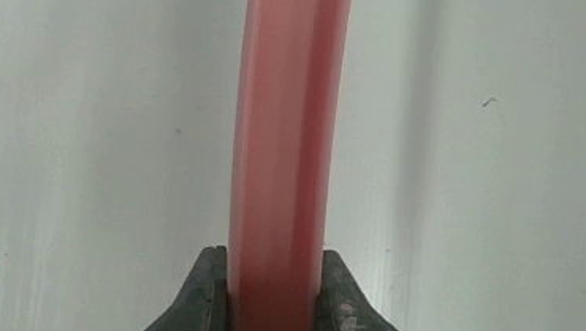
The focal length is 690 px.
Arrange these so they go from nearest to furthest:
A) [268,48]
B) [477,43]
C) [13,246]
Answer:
1. [268,48]
2. [13,246]
3. [477,43]

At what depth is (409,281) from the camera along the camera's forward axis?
329mm

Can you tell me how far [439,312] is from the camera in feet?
1.10

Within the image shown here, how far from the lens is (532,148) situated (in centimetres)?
36.8

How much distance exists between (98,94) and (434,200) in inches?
6.61

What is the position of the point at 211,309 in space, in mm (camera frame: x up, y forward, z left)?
(-22, 106, 13)

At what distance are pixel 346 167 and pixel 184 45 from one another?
92 millimetres

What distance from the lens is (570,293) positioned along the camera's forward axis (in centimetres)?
37.6

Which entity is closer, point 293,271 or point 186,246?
point 293,271

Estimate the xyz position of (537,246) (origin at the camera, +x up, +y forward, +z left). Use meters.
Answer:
(-0.043, 0.366, -0.131)

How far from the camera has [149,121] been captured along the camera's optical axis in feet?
0.91

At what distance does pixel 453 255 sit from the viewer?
34.2 centimetres

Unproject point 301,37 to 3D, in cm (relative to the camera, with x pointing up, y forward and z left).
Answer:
(2.0, 10.7, -0.1)

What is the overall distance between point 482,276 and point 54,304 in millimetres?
208

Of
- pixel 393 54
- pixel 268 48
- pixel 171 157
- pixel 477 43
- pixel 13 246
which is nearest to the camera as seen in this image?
pixel 268 48

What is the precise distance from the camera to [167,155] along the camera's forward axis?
11.03 inches

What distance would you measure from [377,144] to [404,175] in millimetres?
21

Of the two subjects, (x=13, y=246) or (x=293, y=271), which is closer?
(x=293, y=271)

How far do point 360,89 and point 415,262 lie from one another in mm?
87

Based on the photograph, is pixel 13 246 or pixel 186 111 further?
pixel 186 111

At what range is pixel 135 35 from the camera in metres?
0.28

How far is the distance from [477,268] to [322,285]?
24.9 centimetres

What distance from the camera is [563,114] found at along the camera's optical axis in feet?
1.24
